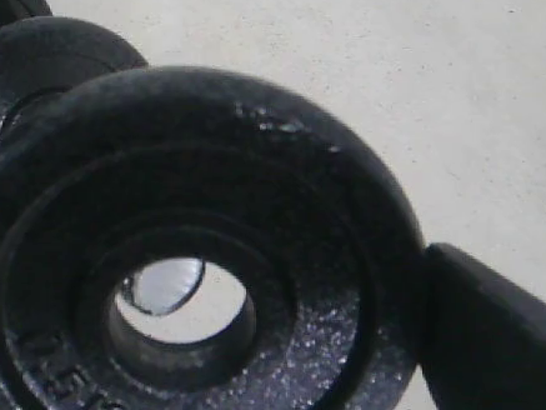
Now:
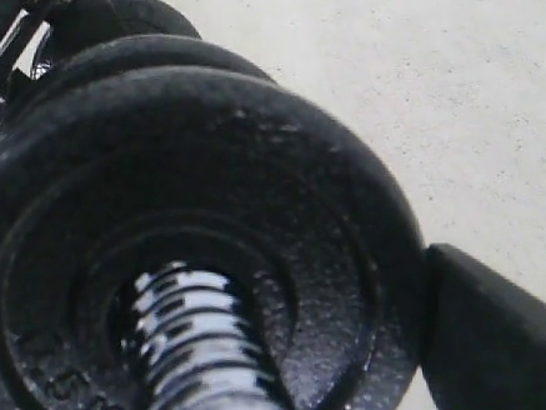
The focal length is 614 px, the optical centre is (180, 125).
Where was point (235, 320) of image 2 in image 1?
moved
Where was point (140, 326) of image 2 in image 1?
moved
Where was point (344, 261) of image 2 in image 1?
moved
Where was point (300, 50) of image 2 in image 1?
[165, 3]
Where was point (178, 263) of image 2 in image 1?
moved
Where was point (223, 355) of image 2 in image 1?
moved
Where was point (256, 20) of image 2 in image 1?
out of view
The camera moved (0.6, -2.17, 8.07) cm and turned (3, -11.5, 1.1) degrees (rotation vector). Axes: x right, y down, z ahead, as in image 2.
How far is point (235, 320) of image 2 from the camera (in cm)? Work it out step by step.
In image 1: it moved, so can't triangulate
Depth by eye ≈ 8.6 cm
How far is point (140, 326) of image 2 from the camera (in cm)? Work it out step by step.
In image 1: it moved, so can't triangulate
Depth by eye ≈ 8.7 cm
